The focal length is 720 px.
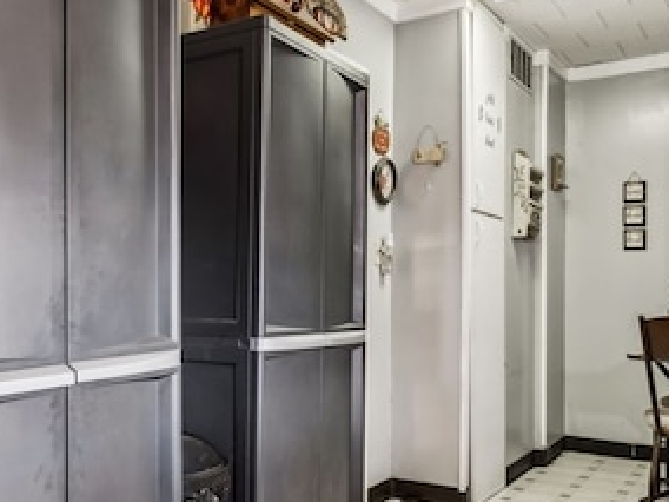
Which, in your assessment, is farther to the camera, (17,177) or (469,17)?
(469,17)

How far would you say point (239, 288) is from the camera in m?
2.38

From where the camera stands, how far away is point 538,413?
557 cm

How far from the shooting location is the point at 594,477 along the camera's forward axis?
206 inches

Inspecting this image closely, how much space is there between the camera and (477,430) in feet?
14.6

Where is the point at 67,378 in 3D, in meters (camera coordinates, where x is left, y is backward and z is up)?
(0.61, -1.54, -0.29)

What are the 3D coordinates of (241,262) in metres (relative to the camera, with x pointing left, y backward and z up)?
(0.32, -2.38, -0.04)

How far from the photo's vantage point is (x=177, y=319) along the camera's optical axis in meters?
1.94

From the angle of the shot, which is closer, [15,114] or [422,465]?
[15,114]

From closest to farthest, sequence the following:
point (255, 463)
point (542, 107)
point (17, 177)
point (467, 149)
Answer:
point (17, 177) → point (255, 463) → point (467, 149) → point (542, 107)

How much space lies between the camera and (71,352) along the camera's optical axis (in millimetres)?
1575

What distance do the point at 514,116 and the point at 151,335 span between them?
399cm

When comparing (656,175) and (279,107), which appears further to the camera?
(656,175)

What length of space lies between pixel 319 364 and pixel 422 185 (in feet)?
6.96

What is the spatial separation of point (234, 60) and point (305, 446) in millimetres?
1398

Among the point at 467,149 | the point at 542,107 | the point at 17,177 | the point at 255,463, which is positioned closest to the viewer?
the point at 17,177

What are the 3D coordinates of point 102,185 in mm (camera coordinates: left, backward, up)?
(572, -1710, 160)

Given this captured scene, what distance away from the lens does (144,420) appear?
180 centimetres

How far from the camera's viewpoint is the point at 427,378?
4.45m

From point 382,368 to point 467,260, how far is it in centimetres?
83

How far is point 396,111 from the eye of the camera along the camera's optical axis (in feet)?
15.4

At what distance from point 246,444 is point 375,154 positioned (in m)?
2.47

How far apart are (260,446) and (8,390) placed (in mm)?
1096
